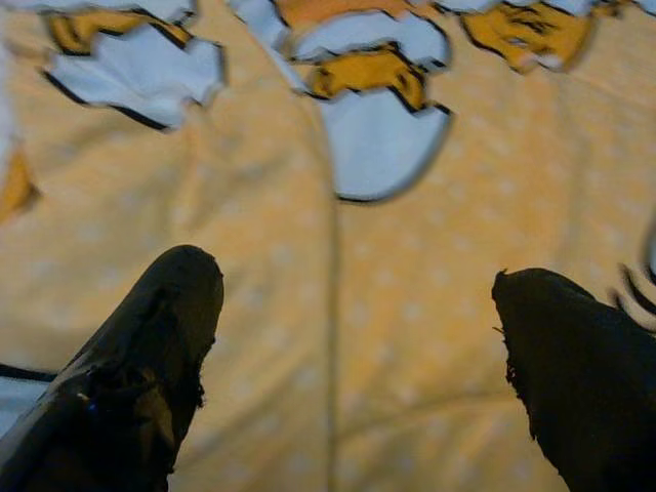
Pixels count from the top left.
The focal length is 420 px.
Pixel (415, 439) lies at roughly 20.5 cm from the camera.
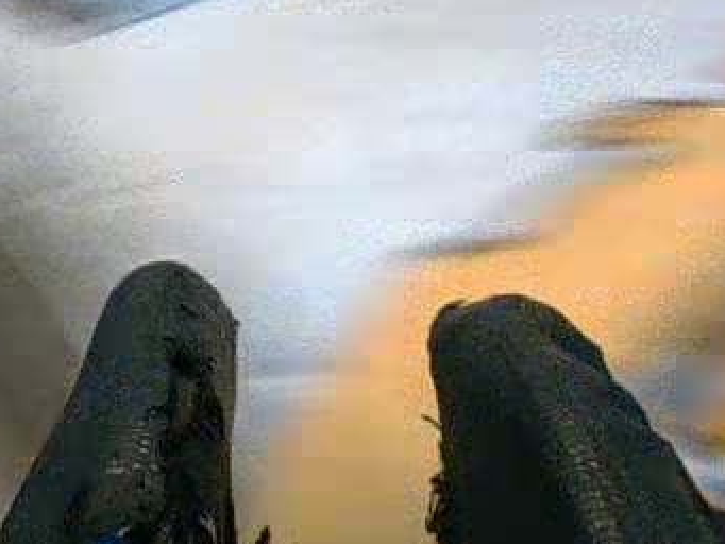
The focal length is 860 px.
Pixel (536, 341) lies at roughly 8.4 cm from the camera.
